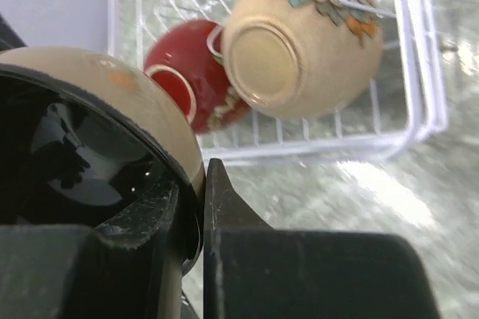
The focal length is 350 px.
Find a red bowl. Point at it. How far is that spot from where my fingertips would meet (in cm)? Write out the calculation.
Where the fingertips would meet: at (197, 164), depth: about 14.9 cm
Red bowl: at (180, 63), depth: about 29.3 cm
Forward = object depth - fingertip depth = 29.3 - 14.9 = 14.4 cm
Right of the fingertips: about -1.9 cm
Down from the fingertips: about -6.7 cm
Distance = sqrt(forward^2 + right^2 + down^2) = sqrt(14.4^2 + (-1.9)^2 + (-6.7)^2) = 16.0 cm
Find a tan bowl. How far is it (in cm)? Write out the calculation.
Pixel: (300, 55)
Opposite edges: (241, 95), (345, 6)
Size in the image = sqrt((345 - 241)^2 + (95 - 6)^2) = 137 px
Physical size: about 8.7 cm
Distance from the camera = focal length * physical size / size in the image = 350 * 8.7 / 137 = 22.2 cm
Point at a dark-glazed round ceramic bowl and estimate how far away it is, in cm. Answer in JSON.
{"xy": [41, 136], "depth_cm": 15.9}
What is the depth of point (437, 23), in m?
0.24
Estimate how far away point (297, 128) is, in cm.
33.0
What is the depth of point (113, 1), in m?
0.69
